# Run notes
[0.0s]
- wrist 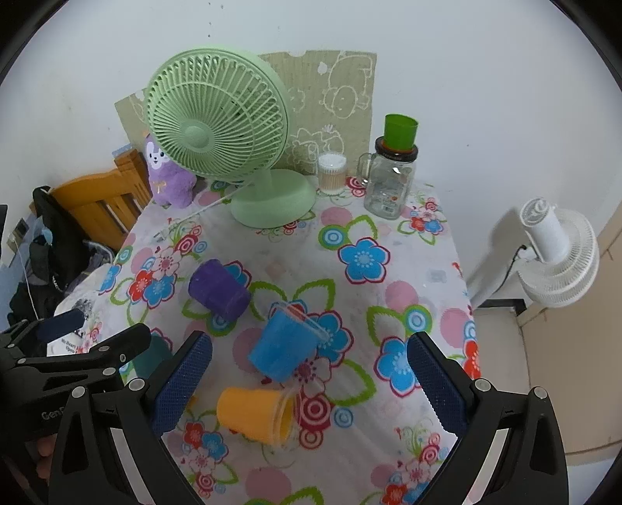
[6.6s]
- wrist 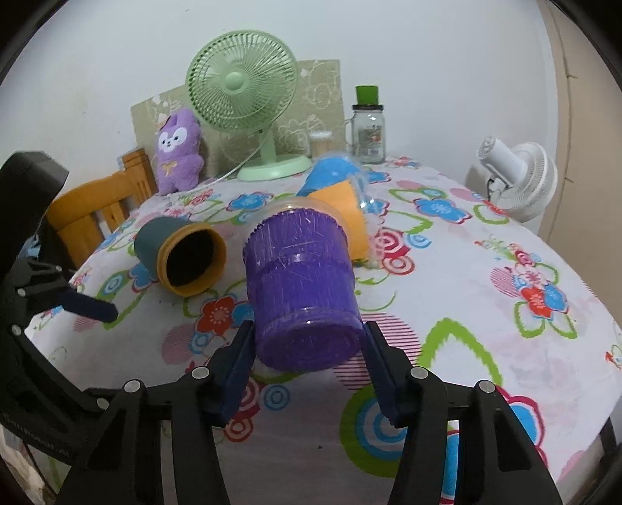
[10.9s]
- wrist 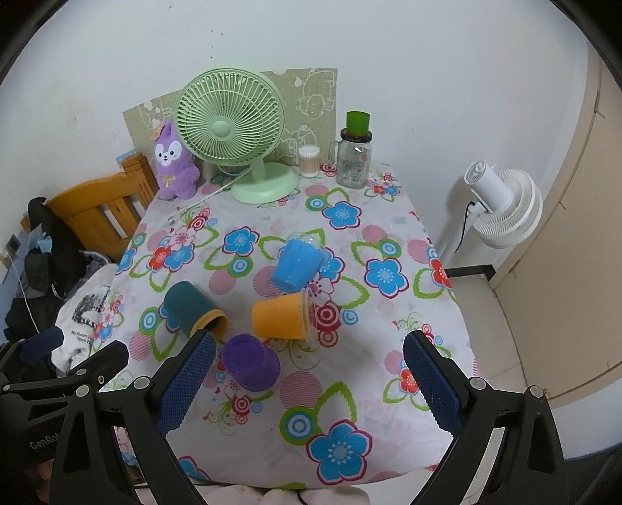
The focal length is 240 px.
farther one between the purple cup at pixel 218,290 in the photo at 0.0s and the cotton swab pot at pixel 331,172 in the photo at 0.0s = The cotton swab pot.
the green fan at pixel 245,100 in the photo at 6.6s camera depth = 0.340 m.
